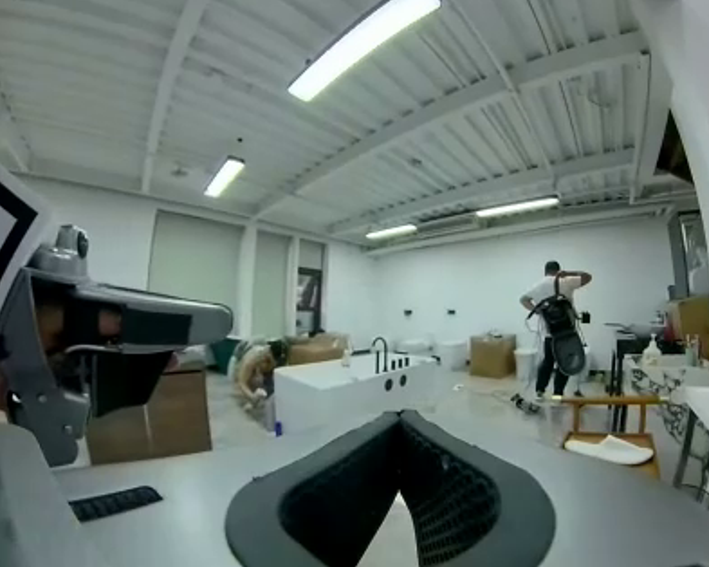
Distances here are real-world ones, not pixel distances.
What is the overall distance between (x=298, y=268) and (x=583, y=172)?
195.86 inches

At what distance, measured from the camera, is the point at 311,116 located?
7.844 ft

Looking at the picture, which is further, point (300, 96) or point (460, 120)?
point (460, 120)

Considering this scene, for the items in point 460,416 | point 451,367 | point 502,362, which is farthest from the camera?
point 451,367

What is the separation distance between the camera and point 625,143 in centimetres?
184.7

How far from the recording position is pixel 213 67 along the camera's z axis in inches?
68.35

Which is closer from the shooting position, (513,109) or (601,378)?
(513,109)

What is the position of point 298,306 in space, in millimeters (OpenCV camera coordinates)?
(-1121, 449, 5456)

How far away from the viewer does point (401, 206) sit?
14.410ft

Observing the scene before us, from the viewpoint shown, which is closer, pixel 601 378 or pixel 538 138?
pixel 538 138

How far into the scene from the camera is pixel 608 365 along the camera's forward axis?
2.899 metres

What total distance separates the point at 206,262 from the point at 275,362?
9.693 feet

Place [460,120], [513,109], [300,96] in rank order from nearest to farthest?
[300,96]
[513,109]
[460,120]

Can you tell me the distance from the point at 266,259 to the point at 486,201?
4.114 m

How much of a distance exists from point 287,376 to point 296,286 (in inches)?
139.81

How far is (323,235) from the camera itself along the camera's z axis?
18.279 feet

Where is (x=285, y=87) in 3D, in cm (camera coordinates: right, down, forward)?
(-62.0, -162.3, 200.2)

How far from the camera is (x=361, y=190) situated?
13.105 ft

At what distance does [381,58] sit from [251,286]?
4.267 meters

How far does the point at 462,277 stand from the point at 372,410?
367.8 cm

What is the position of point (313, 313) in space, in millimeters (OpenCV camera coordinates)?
(-841, 599, 5509)

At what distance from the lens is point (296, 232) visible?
5450 mm

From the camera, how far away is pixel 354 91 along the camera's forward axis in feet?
6.652
